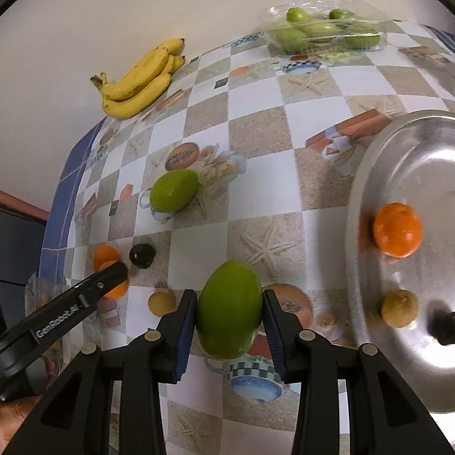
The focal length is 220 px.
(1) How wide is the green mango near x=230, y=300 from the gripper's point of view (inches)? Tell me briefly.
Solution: Just about 1.3 inches.
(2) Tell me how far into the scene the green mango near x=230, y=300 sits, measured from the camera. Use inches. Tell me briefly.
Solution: Approximately 4.0 inches.
